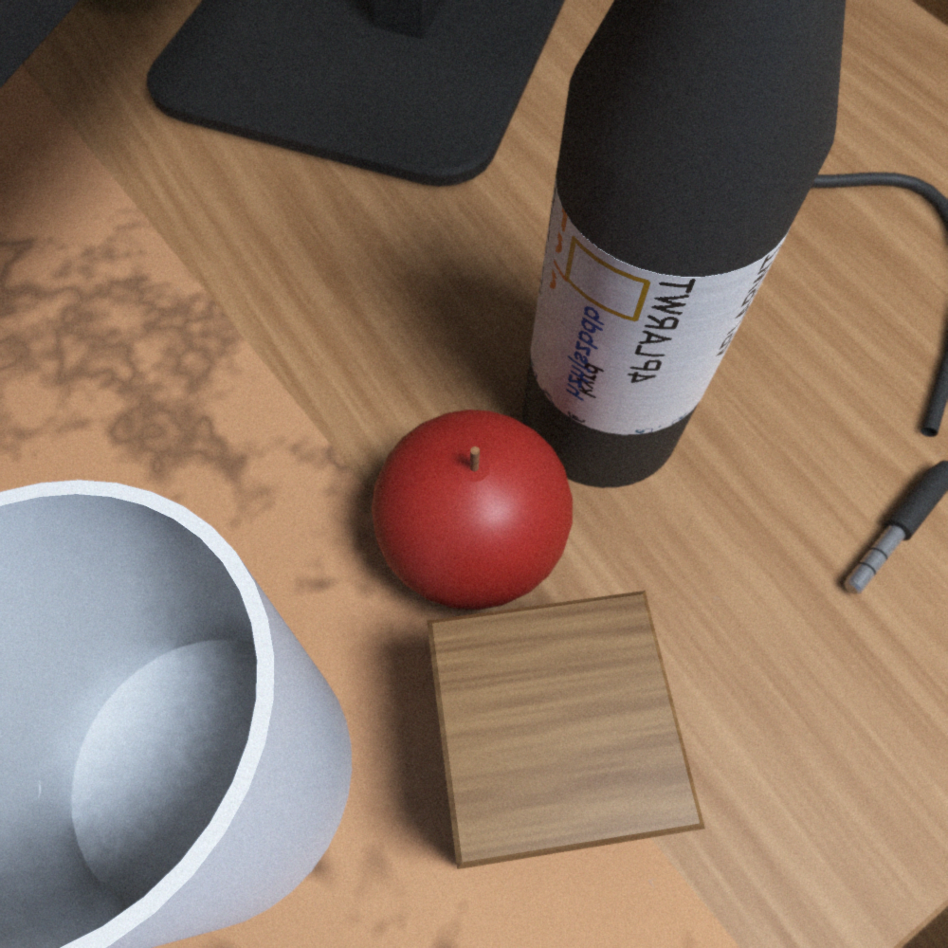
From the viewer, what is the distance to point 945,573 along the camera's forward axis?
0.275 m

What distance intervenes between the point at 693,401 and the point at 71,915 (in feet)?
0.709

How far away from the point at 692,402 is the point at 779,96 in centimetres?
11.0

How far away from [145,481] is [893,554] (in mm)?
267

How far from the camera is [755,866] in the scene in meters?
0.233

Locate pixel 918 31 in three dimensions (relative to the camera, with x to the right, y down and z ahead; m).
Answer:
(0.230, -0.229, 0.407)

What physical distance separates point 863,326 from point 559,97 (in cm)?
17.9

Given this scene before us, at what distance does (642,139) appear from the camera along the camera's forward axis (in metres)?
0.160

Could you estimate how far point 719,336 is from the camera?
212 millimetres

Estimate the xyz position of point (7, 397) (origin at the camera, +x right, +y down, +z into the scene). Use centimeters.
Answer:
(-17.6, -2.9, 29.7)

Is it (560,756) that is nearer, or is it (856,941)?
(560,756)

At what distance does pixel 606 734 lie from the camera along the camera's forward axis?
0.191 m

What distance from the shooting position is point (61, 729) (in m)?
0.225

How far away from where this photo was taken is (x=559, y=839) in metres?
0.180

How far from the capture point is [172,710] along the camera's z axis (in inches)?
9.59

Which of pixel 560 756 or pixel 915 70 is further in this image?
pixel 915 70

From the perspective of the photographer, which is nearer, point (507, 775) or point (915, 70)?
point (507, 775)
